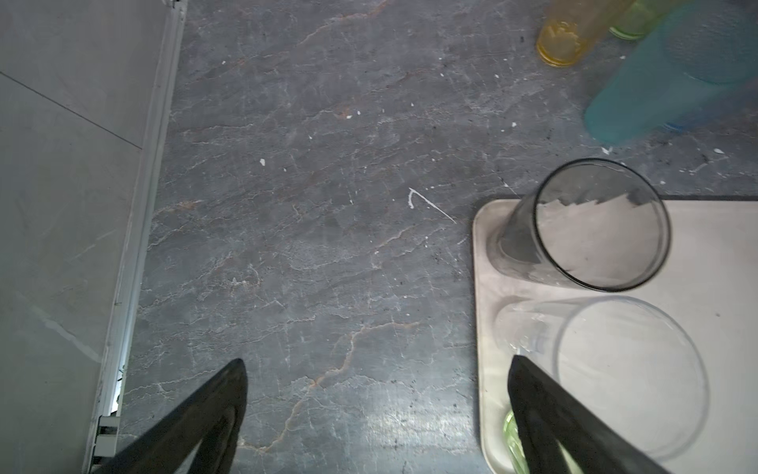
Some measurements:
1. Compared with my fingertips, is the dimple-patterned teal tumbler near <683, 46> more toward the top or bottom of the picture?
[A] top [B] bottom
[A]
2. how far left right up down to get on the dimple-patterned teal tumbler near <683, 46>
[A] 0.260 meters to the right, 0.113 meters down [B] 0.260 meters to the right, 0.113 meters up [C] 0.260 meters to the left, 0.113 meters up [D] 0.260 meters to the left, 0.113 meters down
[B]
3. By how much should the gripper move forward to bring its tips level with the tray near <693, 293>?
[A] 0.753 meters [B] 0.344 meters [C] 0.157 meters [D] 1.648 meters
[C]
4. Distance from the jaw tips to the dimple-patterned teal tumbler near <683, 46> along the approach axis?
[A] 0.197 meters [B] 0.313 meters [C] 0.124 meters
[A]
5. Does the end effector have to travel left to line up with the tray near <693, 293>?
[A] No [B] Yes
[A]
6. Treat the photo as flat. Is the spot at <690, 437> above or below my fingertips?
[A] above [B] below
[B]
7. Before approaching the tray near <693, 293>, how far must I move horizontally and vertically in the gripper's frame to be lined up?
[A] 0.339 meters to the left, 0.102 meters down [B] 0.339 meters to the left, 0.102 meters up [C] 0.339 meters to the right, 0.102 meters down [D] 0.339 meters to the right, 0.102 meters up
[C]
